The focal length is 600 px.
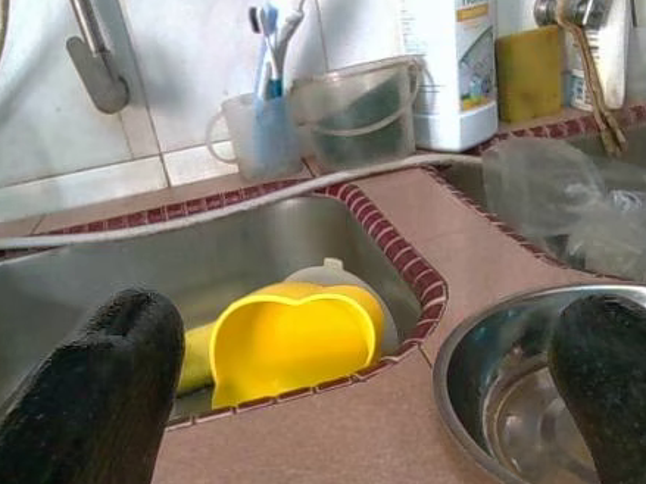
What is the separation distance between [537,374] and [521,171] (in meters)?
0.350

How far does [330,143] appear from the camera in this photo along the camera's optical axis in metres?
0.534

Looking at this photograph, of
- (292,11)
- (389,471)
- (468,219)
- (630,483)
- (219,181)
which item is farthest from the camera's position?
(219,181)

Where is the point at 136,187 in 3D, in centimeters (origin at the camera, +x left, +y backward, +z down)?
(19.2, -61.6, -5.5)

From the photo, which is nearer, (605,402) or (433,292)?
(605,402)

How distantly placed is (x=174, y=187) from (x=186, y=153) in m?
0.037

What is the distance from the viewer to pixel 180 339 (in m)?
0.100

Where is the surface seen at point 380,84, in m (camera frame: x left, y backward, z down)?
(-0.050, -0.523, -0.136)

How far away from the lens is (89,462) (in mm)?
63

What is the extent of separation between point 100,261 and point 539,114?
47.2 cm

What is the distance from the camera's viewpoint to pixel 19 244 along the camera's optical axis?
0.528 metres

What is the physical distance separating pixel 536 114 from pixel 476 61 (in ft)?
0.417

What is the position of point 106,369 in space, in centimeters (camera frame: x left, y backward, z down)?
(2.7, -7.3, 1.6)

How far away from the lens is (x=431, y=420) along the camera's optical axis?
239mm

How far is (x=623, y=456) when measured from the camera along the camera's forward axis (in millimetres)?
78

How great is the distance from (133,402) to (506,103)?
0.625 m

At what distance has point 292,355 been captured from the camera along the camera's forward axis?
0.366 m

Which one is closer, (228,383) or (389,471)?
(389,471)

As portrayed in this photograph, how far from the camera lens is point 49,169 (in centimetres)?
59.3

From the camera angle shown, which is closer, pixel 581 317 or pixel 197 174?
pixel 581 317

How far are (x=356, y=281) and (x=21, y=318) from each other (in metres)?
0.358

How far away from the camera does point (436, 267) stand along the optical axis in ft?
1.204

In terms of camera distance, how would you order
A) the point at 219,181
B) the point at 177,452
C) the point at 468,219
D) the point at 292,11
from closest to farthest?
the point at 177,452, the point at 468,219, the point at 292,11, the point at 219,181
